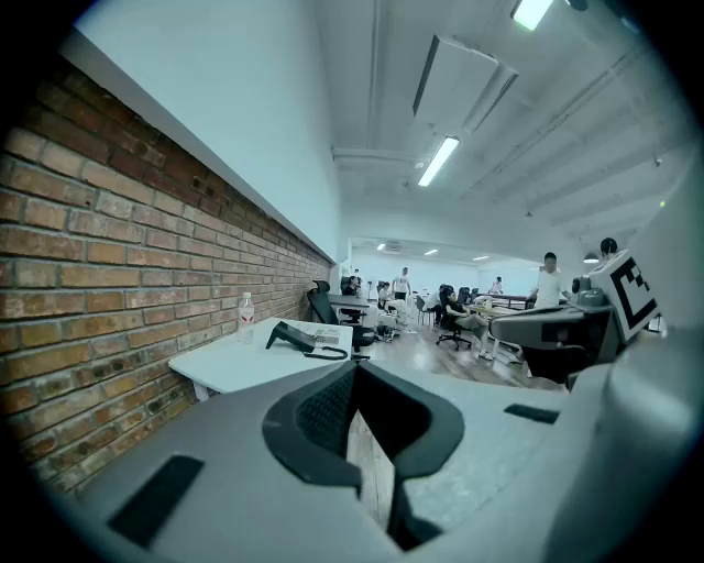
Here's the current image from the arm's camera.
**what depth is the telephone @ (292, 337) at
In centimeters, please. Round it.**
65cm

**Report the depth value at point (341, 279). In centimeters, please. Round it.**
390cm

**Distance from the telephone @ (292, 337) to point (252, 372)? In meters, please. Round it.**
0.22m

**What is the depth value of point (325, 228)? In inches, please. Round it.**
83in

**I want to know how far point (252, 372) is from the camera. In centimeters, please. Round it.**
45cm

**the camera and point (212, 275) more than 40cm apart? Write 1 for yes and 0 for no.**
1

